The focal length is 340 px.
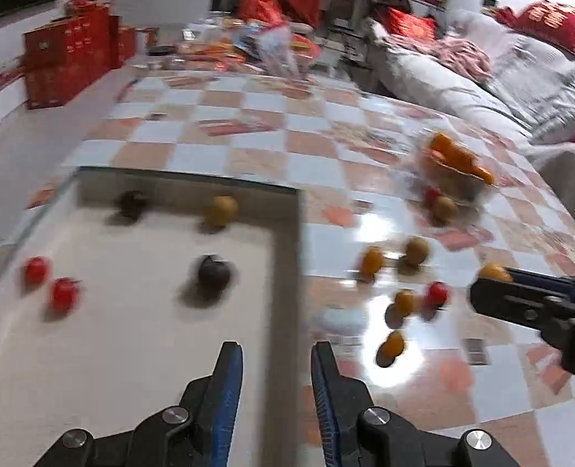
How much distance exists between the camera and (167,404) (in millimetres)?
161

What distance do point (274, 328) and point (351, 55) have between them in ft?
10.042

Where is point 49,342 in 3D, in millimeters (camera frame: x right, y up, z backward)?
(-155, -67, -171)

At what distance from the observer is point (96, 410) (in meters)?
0.148

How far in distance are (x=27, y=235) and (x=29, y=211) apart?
0.287 ft

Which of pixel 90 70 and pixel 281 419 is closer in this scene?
pixel 281 419

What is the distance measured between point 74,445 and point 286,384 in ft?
0.468

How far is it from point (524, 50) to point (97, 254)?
232.3cm

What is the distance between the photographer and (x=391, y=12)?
225.9 cm

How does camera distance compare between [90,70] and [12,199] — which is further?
[90,70]

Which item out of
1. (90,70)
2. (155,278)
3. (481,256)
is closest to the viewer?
(155,278)

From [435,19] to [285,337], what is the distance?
10.510 ft

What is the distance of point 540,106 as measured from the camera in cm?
131.0

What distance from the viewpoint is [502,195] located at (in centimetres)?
43.4

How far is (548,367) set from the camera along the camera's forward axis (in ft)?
0.722

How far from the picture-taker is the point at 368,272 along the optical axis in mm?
264

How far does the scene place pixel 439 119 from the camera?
59.4cm

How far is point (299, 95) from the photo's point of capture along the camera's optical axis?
544 millimetres

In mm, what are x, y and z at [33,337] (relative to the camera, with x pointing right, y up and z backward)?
(-170, -65, -170)

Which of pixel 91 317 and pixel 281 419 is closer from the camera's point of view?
pixel 281 419

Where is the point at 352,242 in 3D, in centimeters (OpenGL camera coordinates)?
(5.8, -0.8, -29.6)

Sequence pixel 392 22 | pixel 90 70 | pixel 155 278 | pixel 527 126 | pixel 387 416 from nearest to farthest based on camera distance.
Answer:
pixel 387 416 → pixel 155 278 → pixel 527 126 → pixel 90 70 → pixel 392 22

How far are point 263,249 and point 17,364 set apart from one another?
0.205 metres
